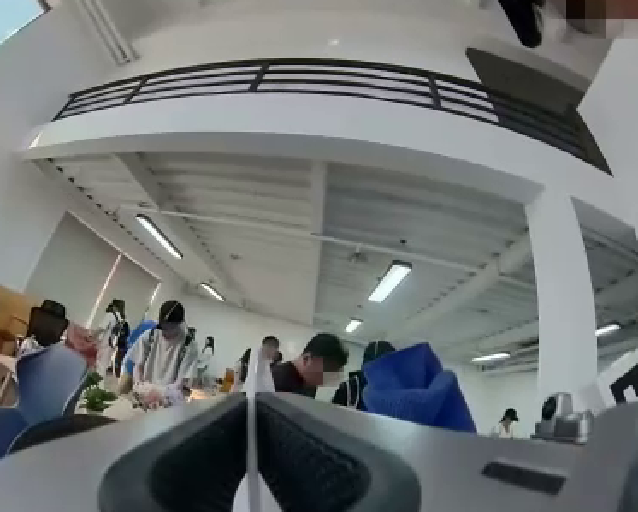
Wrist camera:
camera-to-pixel (375, 369) distance (meters) = 0.17
depth at pixel (202, 175) (meters) = 2.37
est. distance pixel (202, 175) to pixel (144, 206) (meters) = 1.42
pixel (267, 119) depth from viewpoint (meters) = 1.56
3D distance between pixel (375, 369) and pixel (267, 119) (meters) = 1.72
